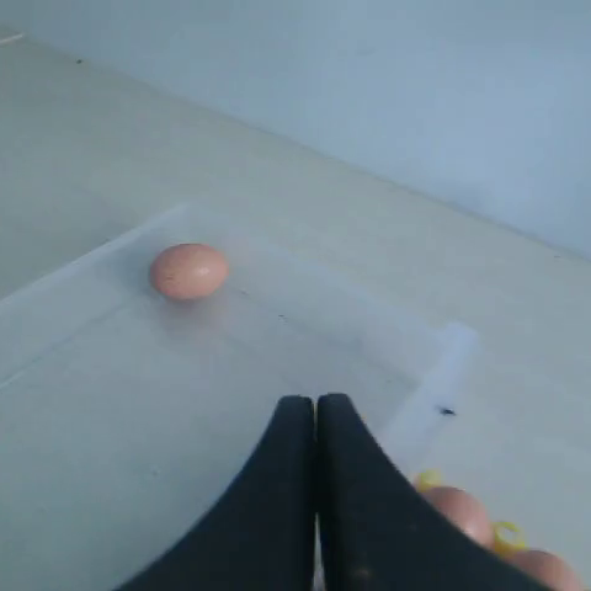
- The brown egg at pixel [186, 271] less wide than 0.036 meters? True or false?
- False.
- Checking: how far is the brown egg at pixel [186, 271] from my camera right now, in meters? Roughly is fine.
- Approximately 0.43 meters.
